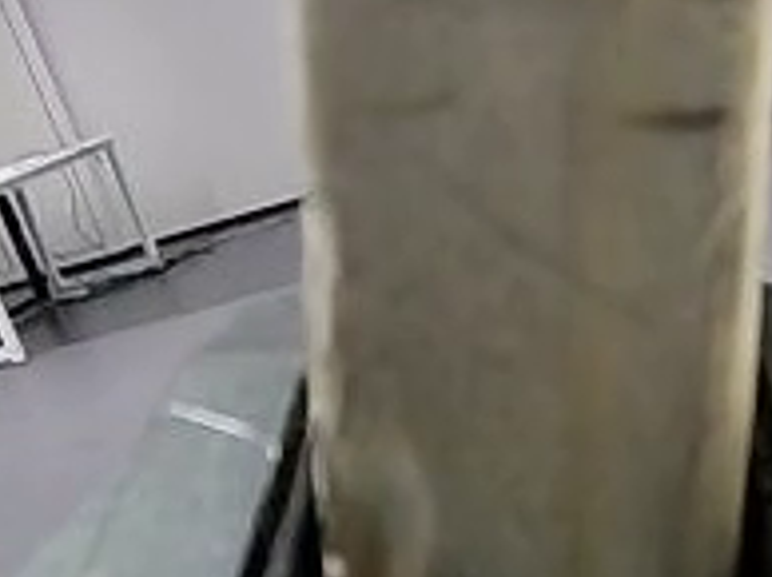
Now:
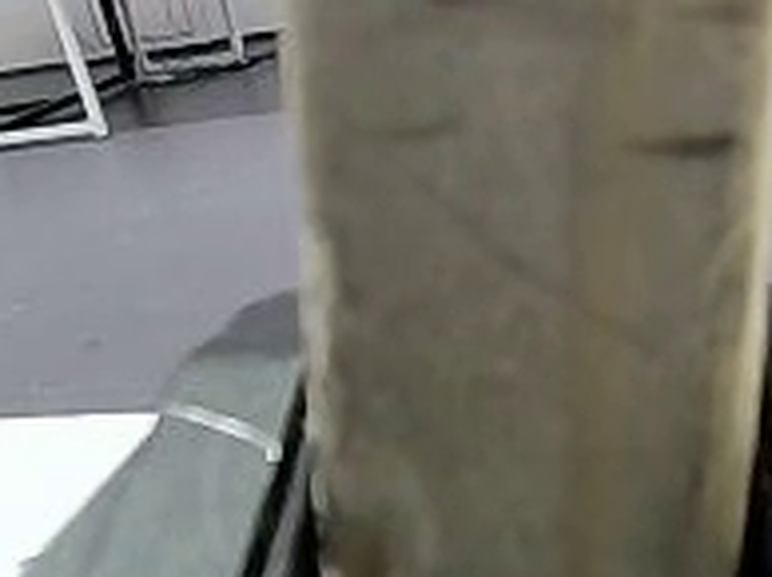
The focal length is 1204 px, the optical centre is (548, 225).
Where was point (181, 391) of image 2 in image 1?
on the gripper
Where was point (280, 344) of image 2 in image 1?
on the gripper
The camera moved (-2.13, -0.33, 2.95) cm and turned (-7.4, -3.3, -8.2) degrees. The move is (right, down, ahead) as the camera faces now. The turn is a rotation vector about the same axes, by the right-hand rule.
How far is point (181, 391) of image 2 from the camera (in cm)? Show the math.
Same point in image 1: it moves with the camera, so can't triangulate
Estimated depth ≈ 7.2 cm
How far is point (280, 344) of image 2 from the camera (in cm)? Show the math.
Same point in image 1: it moves with the camera, so can't triangulate
Estimated depth ≈ 7.6 cm
